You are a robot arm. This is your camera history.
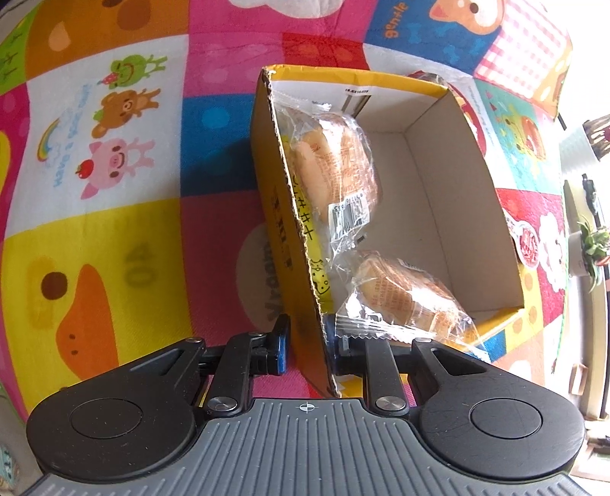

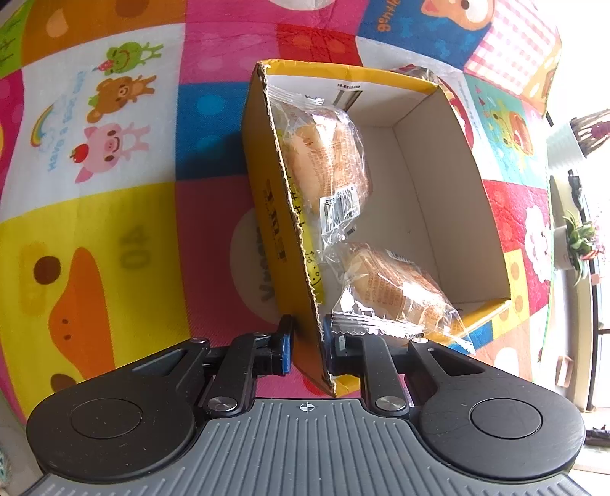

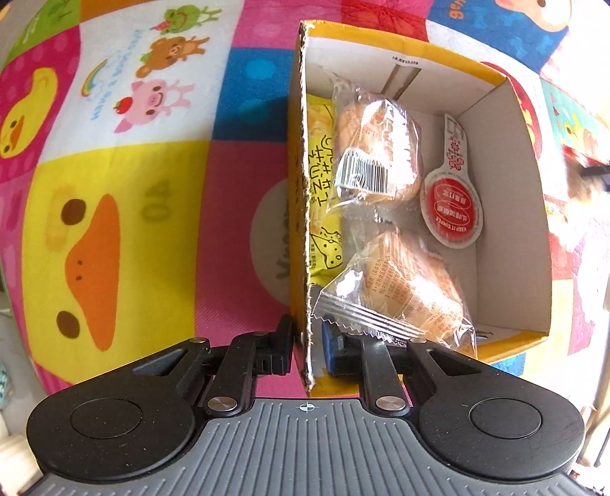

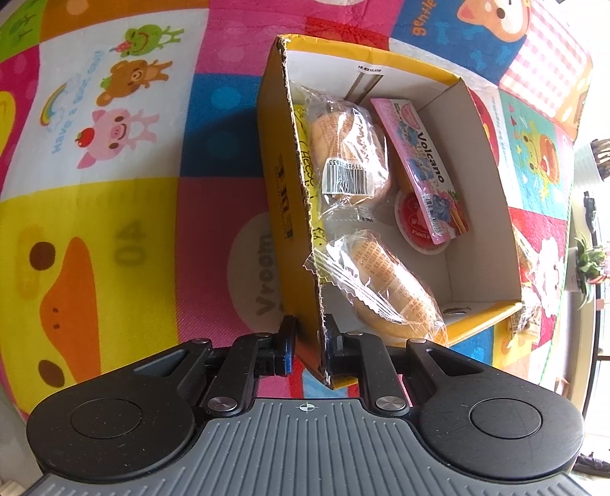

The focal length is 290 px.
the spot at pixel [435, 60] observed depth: 52.8 centimetres.
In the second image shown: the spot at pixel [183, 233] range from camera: 35.8 centimetres.
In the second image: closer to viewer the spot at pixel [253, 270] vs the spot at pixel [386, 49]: The spot at pixel [253, 270].
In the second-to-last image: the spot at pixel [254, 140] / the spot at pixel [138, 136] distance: 17.9 centimetres.
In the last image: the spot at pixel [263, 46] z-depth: 41.3 centimetres.
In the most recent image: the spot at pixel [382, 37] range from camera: 48.7 centimetres.
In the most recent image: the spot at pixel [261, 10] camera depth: 41.3 centimetres.
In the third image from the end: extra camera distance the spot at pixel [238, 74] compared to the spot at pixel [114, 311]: 12.4 centimetres.
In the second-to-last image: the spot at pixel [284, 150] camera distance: 37.0 centimetres.
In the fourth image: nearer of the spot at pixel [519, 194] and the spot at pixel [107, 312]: The spot at pixel [107, 312].
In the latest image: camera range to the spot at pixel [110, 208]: 31.8 centimetres.
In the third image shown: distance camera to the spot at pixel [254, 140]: 36.7 centimetres.
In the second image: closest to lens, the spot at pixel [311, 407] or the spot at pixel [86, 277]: The spot at pixel [311, 407].
